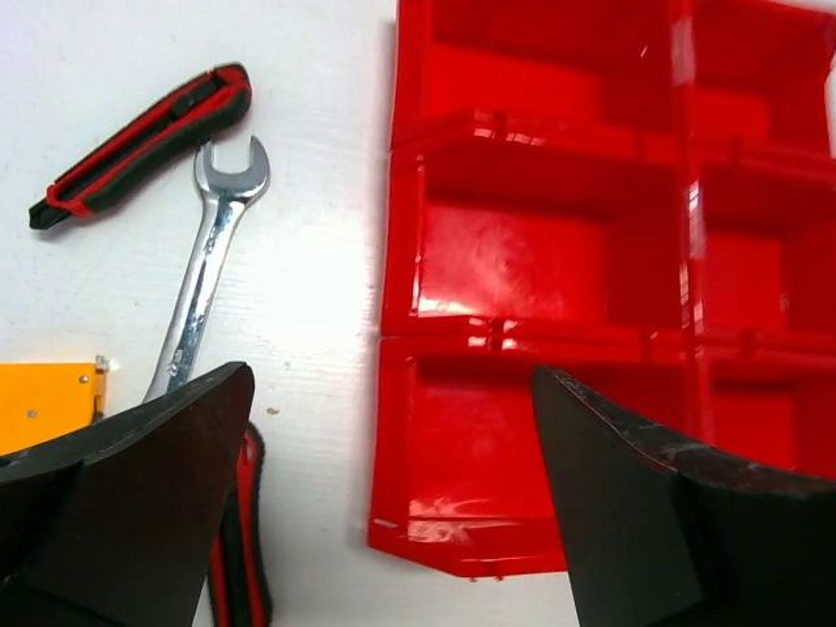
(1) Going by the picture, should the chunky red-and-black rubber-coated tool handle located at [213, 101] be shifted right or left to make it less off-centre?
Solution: right
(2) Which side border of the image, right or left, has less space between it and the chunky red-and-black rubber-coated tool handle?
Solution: left
